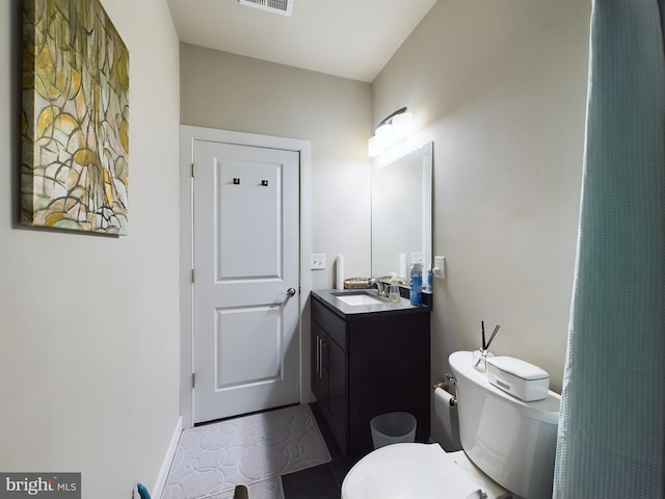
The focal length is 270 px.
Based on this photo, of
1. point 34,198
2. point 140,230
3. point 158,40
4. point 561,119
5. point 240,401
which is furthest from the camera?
point 240,401

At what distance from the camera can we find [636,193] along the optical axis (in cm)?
61

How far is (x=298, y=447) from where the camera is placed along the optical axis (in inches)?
64.5

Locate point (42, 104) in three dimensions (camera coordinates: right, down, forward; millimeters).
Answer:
(-610, -304, 568)

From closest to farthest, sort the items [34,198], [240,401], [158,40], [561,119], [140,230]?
[34,198], [561,119], [140,230], [158,40], [240,401]

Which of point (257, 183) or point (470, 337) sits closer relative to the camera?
point (470, 337)

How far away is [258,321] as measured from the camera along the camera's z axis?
6.54ft

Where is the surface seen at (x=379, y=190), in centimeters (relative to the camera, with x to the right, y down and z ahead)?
(38, -47, 218)

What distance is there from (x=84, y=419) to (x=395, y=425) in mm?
1419

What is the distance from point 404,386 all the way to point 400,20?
2185 mm

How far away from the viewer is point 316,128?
2150 millimetres

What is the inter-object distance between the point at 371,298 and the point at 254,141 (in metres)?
1.44

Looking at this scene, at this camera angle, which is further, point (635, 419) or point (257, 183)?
point (257, 183)

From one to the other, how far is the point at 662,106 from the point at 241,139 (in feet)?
6.51

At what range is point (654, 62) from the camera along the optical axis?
24.1 inches

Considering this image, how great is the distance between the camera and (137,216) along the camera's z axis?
3.71 ft

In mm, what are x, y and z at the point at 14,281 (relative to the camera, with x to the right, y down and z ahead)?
(-629, 63, 535)

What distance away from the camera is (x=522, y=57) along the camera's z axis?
3.50 ft

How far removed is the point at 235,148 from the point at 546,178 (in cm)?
181

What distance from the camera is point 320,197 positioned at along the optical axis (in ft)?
7.07

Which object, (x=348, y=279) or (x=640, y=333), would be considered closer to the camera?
(x=640, y=333)

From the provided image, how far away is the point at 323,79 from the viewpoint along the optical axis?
7.14 feet

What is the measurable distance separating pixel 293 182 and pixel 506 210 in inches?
56.2
